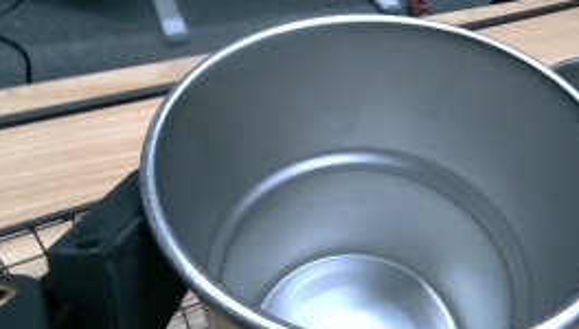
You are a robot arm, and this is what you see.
Depth ordering question: point (419, 75) in front of point (569, 69) relative to the camera? Write 1 for yes and 0 for no.
Answer:
1
Depth ordering question: point (571, 108) in front of the steel cup located at (384, 213) relative to the camera? Write 1 for yes and 0 for no.
Answer:
1
Depth ordering question: point (251, 71) in front of point (347, 301) relative to the camera? Write 1 for yes and 0 for no.
Answer:
1
Tell me the distance between the camera and point (560, 207).
Answer:
3.2 inches
Any idea how far the steel cup located at (384, 213) is from point (251, 71)?
Answer:
2.0 inches
Camera distance of point (213, 172)?
Answer:
3.6 inches
